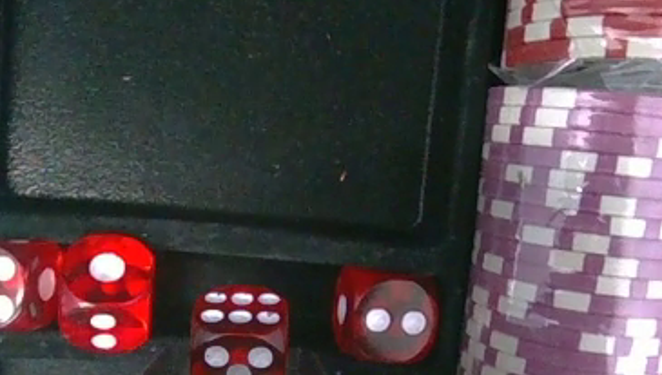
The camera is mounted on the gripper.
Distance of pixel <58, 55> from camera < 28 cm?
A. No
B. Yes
B.

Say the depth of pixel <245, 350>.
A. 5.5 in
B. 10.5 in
A.

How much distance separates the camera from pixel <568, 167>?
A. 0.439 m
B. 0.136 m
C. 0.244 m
B.

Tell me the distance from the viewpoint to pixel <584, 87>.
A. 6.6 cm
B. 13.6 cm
B.

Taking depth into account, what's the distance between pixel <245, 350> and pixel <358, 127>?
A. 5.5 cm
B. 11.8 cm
A.

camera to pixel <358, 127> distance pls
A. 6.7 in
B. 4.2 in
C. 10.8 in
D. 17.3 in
A.

